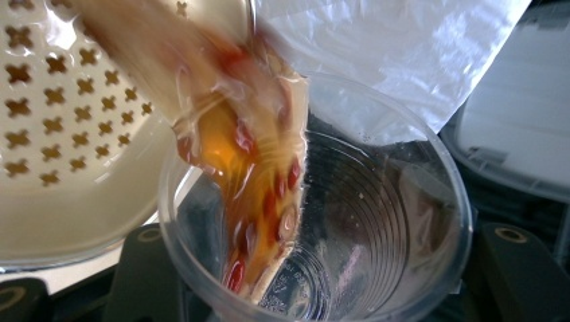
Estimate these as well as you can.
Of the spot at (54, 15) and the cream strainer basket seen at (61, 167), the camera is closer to the spot at (54, 15).
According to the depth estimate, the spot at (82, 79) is 4 inches from the camera.
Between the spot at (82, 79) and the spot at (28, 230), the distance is 2 inches.
